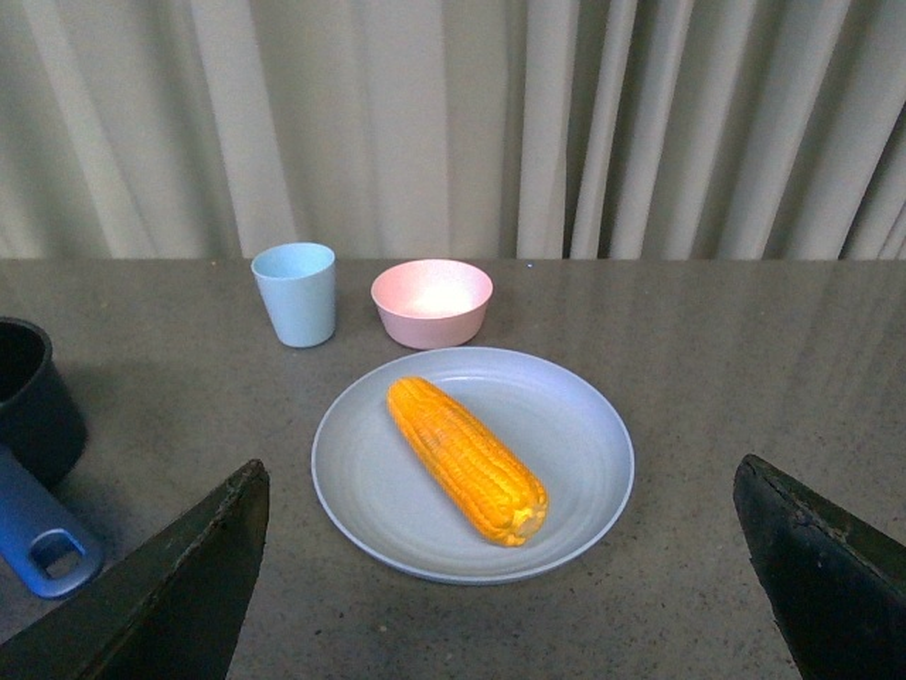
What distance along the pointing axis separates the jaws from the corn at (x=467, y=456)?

20.5 centimeters

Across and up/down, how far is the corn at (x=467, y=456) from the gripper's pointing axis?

right by 0.1 centimeters, down by 17.5 centimeters

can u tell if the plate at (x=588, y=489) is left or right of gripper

right

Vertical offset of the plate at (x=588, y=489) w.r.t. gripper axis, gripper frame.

down by 21.5 centimeters

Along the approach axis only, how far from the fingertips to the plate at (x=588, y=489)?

21.7 centimeters

